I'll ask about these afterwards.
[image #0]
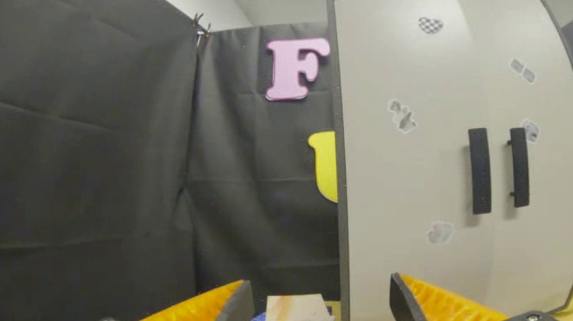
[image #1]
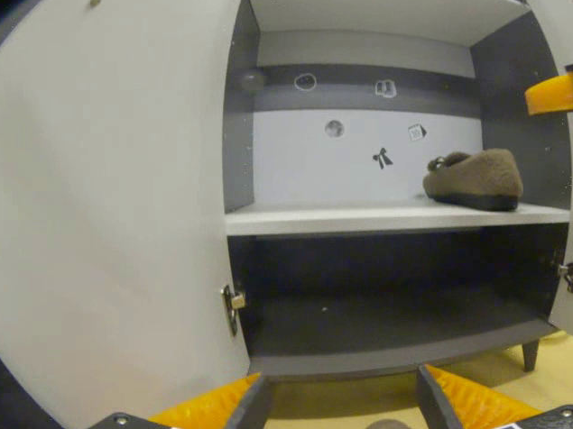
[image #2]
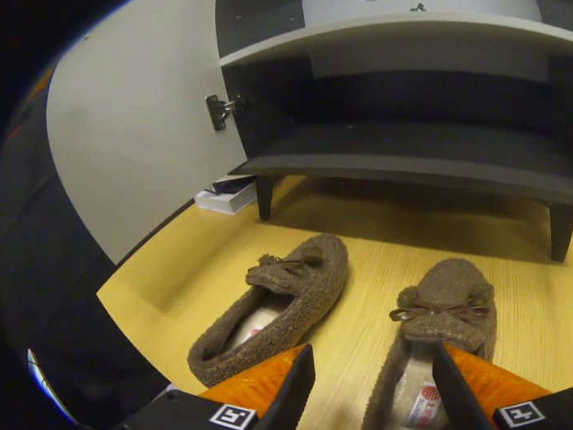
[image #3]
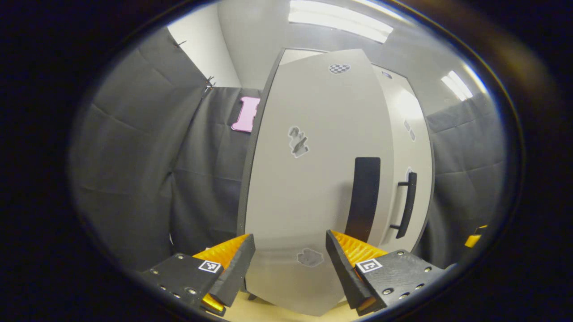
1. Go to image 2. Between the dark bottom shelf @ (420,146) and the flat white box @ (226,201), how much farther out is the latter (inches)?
Close to 9 in.
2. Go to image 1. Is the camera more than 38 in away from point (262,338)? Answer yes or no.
No.
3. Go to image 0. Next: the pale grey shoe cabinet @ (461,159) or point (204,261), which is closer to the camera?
The pale grey shoe cabinet @ (461,159) is closest.
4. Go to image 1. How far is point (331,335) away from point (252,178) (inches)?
Approximately 14 in.
